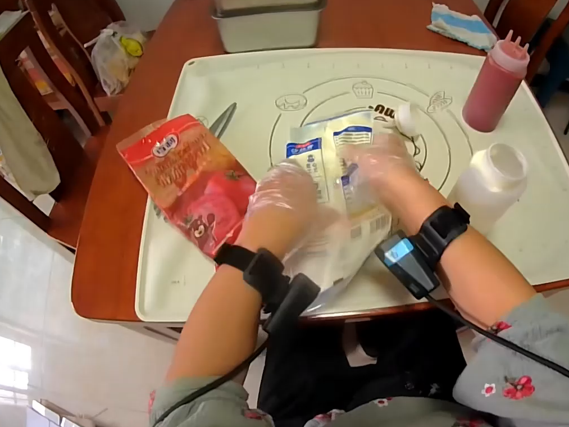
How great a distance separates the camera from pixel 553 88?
1299mm

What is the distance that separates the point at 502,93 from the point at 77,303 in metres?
0.71

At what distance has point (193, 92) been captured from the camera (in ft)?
1.91

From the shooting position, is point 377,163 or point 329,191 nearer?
point 377,163

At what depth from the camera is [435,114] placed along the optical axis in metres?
0.52

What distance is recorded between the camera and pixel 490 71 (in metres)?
0.41

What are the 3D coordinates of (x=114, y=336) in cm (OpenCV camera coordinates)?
(-58.5, 39.3, 100.3)

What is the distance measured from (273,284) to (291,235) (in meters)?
0.05

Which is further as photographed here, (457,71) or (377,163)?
(457,71)

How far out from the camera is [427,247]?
317 mm

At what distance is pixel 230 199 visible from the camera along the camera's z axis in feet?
1.39

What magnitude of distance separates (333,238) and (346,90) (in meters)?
0.28

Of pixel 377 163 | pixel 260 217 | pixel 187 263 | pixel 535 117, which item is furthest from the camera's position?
pixel 535 117

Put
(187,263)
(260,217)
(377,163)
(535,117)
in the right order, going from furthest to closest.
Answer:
(535,117)
(187,263)
(377,163)
(260,217)

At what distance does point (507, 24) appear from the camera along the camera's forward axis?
111.7cm

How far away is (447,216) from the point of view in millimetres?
311

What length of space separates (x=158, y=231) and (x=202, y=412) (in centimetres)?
29.0

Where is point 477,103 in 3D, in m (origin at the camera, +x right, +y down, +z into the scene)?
(0.297, -0.180, 0.466)

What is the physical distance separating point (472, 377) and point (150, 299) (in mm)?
380

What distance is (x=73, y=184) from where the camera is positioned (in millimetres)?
965

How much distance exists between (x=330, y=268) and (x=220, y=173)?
7.50 inches

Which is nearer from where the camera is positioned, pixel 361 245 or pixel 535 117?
pixel 361 245

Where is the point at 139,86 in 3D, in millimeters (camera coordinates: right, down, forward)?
(-306, -252, 626)
